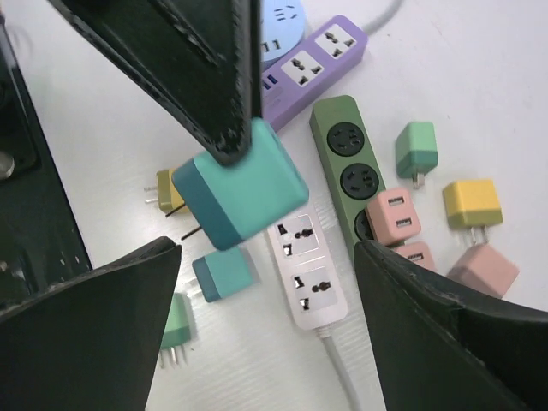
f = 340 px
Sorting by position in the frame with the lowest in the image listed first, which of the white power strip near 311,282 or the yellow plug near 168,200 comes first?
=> the white power strip
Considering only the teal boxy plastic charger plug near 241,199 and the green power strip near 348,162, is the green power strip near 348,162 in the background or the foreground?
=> the background
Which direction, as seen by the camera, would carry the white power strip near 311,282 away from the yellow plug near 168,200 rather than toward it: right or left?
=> right
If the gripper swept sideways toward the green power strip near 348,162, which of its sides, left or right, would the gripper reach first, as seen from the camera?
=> left
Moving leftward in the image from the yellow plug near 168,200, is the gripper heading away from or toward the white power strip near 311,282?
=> away from
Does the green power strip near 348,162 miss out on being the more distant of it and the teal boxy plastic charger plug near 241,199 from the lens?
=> no
